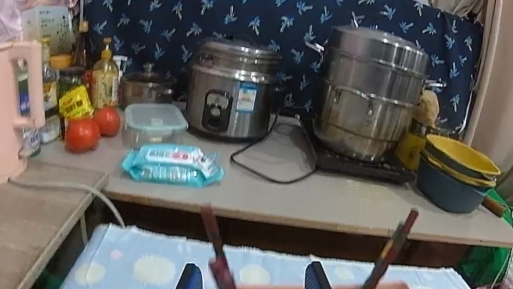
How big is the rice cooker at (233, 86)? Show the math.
Real span ≈ 26.0 cm
Edges: (230, 139), (237, 40)
Apparent span = √((237 − 230)² + (139 − 40)²) = 99 px
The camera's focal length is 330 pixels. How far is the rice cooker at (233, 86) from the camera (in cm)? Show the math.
Distance = focal length × real span ÷ apparent span = 330 × 26.0 ÷ 99 = 86.7 cm
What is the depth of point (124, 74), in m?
0.988
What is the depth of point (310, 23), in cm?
98.1
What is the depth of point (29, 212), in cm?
42.9
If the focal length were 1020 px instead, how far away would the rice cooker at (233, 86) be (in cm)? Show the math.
Distance = focal length × real span ÷ apparent span = 1020 × 26.0 ÷ 99 = 267.9 cm
